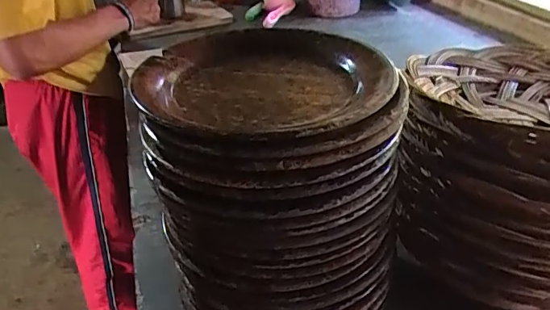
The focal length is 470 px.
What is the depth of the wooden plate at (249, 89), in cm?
35.1
